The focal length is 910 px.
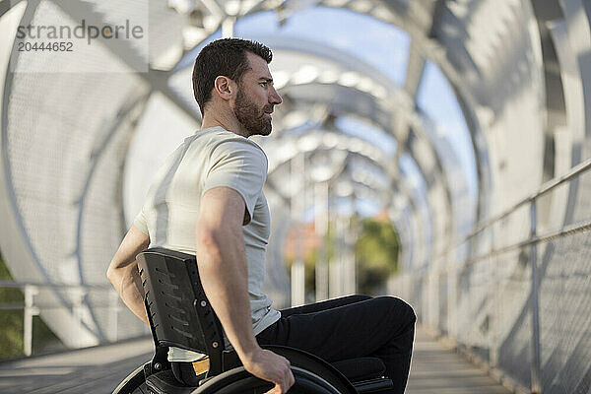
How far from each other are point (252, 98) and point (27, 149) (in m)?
6.32

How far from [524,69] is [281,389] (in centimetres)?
818

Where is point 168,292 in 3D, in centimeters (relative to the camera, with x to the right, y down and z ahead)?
(-36, 27, 255)

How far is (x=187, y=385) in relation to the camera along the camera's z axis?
8.93 feet

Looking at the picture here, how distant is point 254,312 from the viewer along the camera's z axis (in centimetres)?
260

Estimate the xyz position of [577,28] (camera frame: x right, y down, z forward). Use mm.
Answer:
(1973, -1181, 6328)

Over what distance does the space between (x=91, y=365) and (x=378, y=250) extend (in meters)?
49.6

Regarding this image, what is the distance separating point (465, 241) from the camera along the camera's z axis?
10219mm

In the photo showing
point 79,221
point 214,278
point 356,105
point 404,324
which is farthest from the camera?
point 356,105

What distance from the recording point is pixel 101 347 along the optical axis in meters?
10.8

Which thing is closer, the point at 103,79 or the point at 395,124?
the point at 103,79

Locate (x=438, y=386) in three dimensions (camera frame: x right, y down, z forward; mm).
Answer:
(1091, 1444, 6891)

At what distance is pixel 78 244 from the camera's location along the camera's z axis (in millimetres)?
10430

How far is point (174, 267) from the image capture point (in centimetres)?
246

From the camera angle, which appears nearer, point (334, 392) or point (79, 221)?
point (334, 392)

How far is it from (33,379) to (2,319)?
2.38m

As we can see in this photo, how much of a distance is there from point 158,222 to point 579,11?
444cm

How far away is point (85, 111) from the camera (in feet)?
32.0

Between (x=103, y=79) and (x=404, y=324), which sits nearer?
(x=404, y=324)

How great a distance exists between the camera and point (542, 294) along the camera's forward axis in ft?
18.0

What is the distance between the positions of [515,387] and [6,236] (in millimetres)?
5014

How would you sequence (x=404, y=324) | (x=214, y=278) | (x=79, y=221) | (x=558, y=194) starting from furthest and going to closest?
(x=79, y=221)
(x=558, y=194)
(x=404, y=324)
(x=214, y=278)

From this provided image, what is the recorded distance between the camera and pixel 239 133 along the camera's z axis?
9.16 feet
